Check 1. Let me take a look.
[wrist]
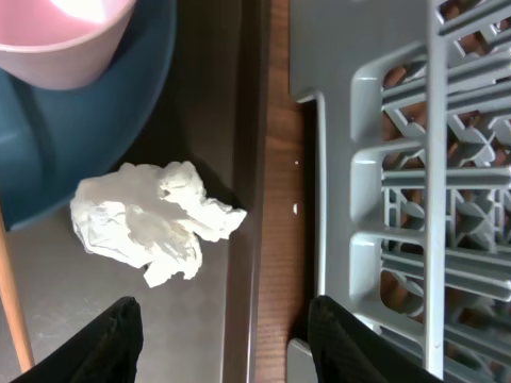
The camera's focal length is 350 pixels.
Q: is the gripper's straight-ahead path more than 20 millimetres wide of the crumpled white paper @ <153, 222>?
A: yes
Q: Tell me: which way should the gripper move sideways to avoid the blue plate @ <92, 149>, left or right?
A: right
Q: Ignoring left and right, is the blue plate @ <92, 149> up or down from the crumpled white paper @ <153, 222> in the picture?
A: up
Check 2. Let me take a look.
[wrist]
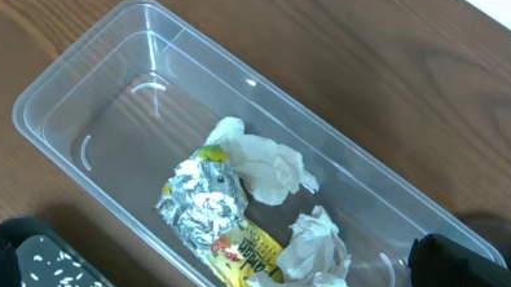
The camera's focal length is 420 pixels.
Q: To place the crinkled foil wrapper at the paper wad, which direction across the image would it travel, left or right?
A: right
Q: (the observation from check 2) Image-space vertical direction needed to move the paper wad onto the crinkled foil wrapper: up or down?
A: up
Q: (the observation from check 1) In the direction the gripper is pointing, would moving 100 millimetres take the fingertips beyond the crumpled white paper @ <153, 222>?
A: yes
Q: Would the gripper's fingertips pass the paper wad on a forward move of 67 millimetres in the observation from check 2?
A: no
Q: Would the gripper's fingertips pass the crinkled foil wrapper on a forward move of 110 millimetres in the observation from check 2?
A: no
